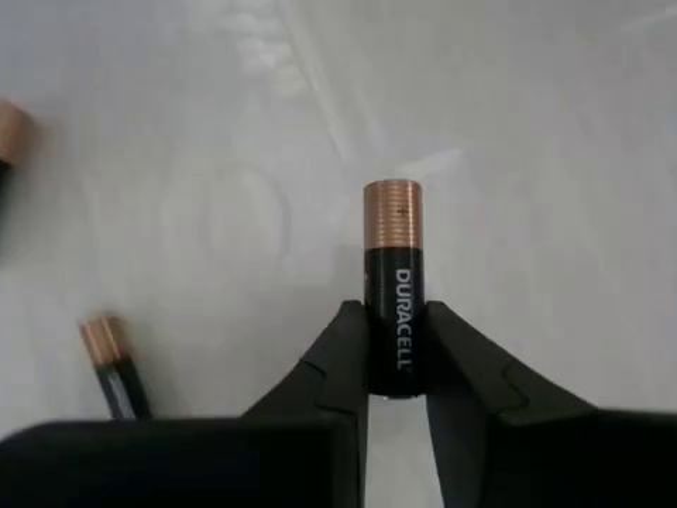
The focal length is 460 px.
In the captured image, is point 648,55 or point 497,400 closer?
point 497,400

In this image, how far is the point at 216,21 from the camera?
166mm

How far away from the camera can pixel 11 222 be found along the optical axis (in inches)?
5.82

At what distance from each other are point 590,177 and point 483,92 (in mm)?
51

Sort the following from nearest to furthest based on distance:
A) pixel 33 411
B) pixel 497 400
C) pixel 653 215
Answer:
pixel 497 400 < pixel 33 411 < pixel 653 215

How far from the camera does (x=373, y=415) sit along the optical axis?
148mm

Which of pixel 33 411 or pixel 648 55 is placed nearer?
pixel 33 411

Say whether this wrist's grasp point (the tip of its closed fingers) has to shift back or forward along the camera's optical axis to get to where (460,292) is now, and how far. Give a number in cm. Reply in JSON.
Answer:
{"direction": "forward", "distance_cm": 4.8}

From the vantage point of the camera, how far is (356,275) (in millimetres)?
155

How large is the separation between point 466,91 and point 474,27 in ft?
0.090

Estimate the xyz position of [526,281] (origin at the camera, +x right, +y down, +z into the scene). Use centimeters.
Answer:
(6.7, 1.0, 16.0)

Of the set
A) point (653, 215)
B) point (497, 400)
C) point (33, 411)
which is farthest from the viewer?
point (653, 215)

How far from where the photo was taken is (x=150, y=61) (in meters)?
0.161

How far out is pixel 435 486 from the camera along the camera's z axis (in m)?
0.146

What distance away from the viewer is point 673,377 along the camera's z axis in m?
0.159

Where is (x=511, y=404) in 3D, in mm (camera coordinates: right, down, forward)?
(23, 20, 61)

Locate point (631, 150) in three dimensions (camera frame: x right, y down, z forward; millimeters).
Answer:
(112, -40, 172)

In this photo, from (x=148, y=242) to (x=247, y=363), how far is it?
51mm

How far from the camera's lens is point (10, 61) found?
157 mm

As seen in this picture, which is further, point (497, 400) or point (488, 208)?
point (488, 208)

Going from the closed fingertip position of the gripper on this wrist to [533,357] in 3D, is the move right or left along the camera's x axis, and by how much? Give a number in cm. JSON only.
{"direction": "right", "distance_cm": 5.5}

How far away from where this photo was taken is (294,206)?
15.7 cm

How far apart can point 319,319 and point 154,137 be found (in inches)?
3.28

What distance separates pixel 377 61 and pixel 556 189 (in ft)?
0.267

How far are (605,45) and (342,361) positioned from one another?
0.180 metres

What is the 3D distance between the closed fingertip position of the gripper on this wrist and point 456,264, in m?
0.059

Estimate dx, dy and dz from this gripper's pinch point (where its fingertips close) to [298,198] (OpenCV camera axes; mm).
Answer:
(-26, -38, 49)
